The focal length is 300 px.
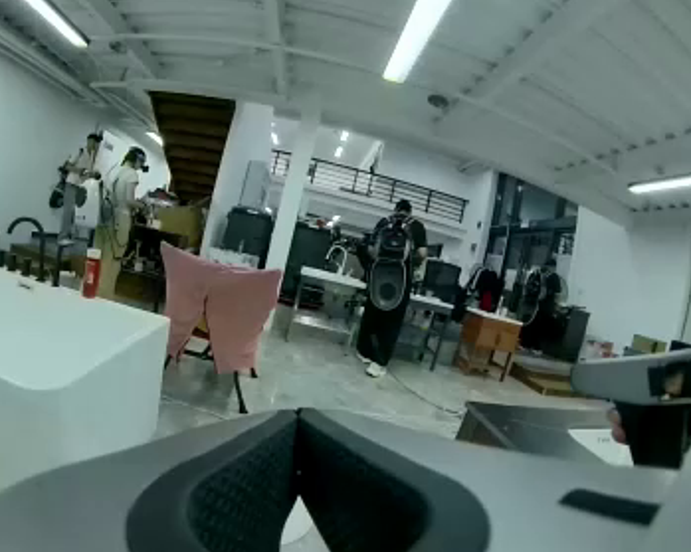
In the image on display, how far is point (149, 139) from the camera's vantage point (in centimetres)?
404.8

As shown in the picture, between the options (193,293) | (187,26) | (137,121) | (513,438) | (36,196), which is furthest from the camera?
(137,121)

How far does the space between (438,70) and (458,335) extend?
3.12 metres

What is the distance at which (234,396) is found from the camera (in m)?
1.67

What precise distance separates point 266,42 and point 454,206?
353.8 centimetres

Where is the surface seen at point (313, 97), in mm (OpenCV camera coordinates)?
(-320, -2073, 3131)

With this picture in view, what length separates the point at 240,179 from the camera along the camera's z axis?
3.86 m

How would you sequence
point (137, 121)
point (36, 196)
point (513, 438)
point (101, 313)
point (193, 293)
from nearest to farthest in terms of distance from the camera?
point (513, 438)
point (101, 313)
point (193, 293)
point (36, 196)
point (137, 121)

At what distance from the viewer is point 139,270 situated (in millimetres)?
2722

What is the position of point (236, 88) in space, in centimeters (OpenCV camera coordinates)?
(-119.0, -217.4, 290.7)

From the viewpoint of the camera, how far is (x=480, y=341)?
3.47m

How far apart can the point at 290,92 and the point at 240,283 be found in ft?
9.16

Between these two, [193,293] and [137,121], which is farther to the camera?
[137,121]

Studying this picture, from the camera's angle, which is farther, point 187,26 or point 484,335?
point 484,335

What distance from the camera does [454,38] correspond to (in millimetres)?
1952

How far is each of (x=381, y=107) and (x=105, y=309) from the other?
3457 millimetres

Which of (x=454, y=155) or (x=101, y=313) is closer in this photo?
(x=101, y=313)

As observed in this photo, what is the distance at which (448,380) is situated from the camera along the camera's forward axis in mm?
3146

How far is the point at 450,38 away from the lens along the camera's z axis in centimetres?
196.2

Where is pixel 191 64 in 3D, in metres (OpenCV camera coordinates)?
(-1.733, -2.516, 2.735)

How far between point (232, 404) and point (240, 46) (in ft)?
10.53

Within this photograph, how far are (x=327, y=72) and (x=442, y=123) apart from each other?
1.50m

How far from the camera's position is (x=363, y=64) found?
2.35m
